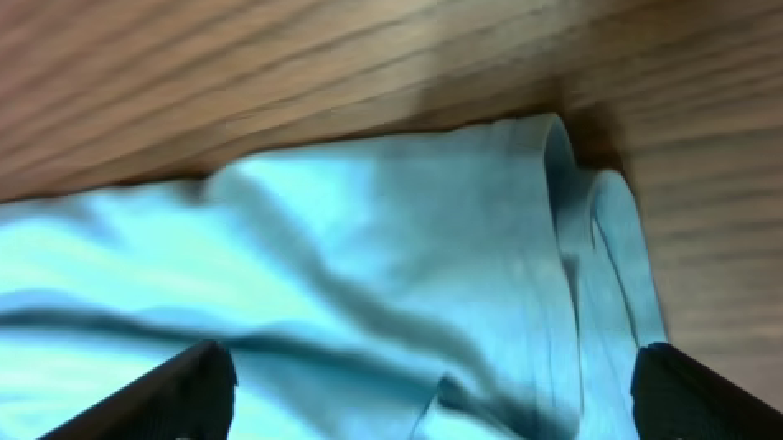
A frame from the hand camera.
Along the gripper's pointing direction, would the blue cloth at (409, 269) lie beyond a 9 cm advance? Yes or no? -> No.
Tell me if the tool tip is pointed at the blue cloth with no more than 5 cm of miss. Yes or no? -> Yes.
